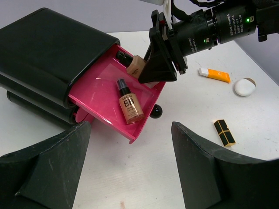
Input: How far forward along the gripper's axis does the lipstick at (224, 132) sit relative to the gripper's fingertips?
Output: 15.9 cm.
Input: In the photo, does the lipstick at (224, 132) appear to the left of the hand?
Output: No.
Input: In this picture, the pink drawer at (96, 83) is left of the gripper or right?
Output: Left.
Input: What lateral offset separates the box at (48, 48) from the gripper's fingertips?
Output: Left 16.0 cm.
Input: Report the distance the box at (48, 48) lies ahead of the fingertips along the gripper's heading.
Output: 20.0 cm.
Input: How far ahead along the tool axis is the pink drawer at (96, 83) from the TCP?
Output: 17.5 cm.
Input: How far ahead of your fingertips is the BB bottle at (130, 105), counting only the way the gripper faces?
Output: 12.3 cm.
